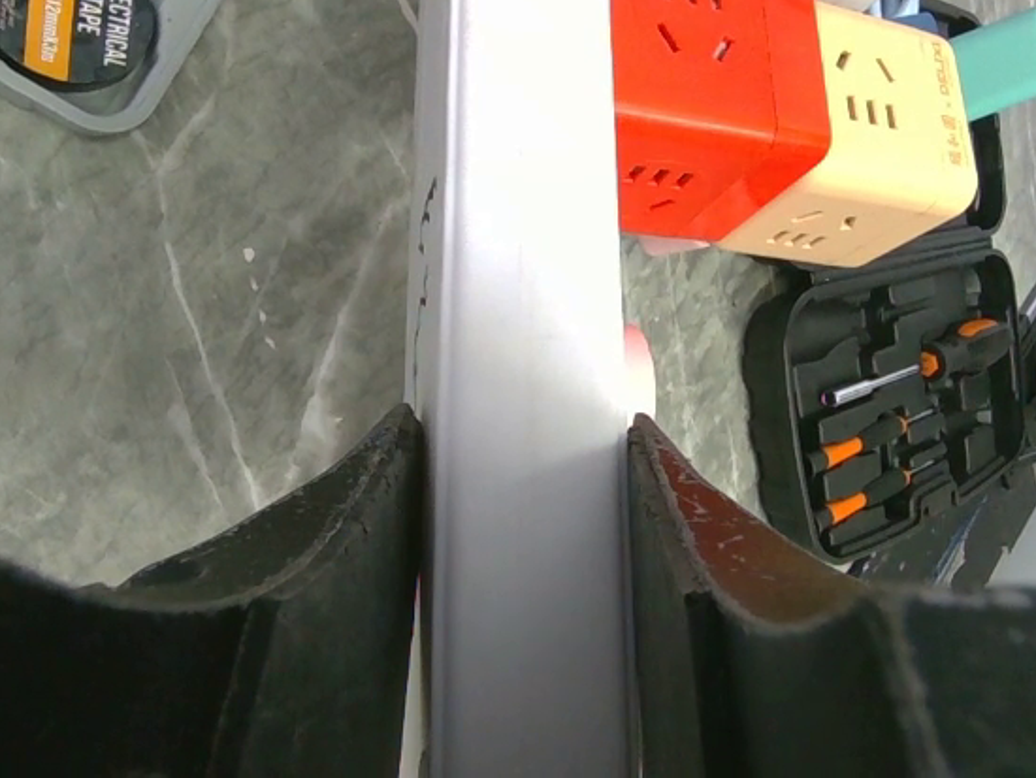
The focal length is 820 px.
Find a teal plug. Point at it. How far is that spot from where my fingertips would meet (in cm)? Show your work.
Where the fingertips would meet: at (533, 426), depth: about 14.9 cm
Teal plug: at (1019, 53), depth: about 24.5 cm
Ahead = object depth - fingertip depth = 24.5 - 14.9 = 9.6 cm
Right of the fingertips: about 14.4 cm
Down from the fingertips: about -10.2 cm
Distance = sqrt(ahead^2 + right^2 + down^2) = sqrt(9.6^2 + 14.4^2 + (-10.2)^2) = 20.1 cm
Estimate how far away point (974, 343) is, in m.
0.499
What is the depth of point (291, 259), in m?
0.272
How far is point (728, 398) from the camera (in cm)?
40.8
